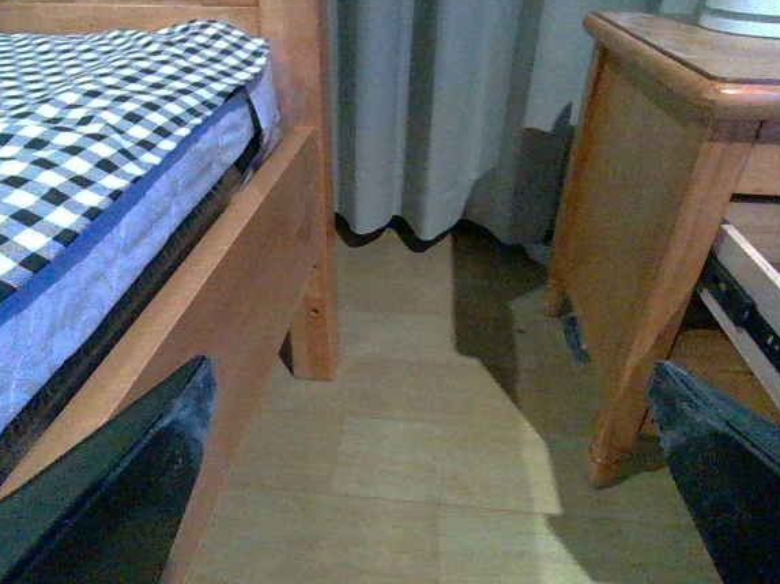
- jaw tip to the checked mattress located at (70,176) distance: 23.5 cm.
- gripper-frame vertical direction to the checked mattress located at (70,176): Down.
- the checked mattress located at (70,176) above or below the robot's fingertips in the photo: Above.
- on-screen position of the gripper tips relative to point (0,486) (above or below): Above.
